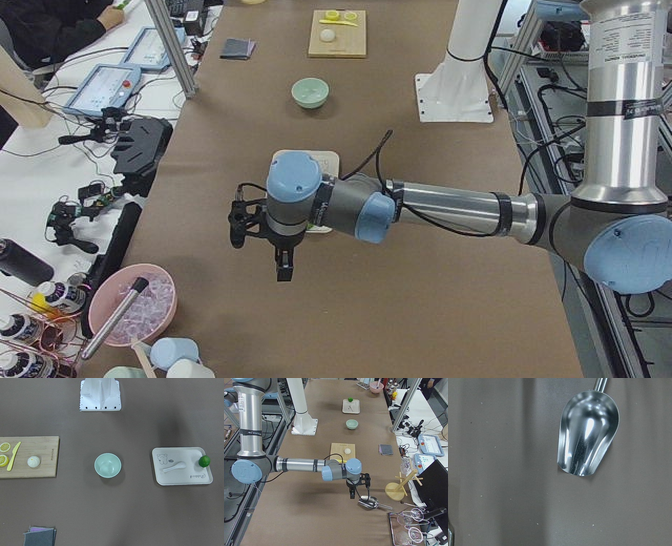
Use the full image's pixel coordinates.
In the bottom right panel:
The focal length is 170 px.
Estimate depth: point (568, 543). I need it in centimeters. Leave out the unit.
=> 31.0
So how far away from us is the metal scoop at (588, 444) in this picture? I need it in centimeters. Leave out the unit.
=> 29.7
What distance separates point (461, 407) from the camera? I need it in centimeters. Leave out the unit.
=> 32.8
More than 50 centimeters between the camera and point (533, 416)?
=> no
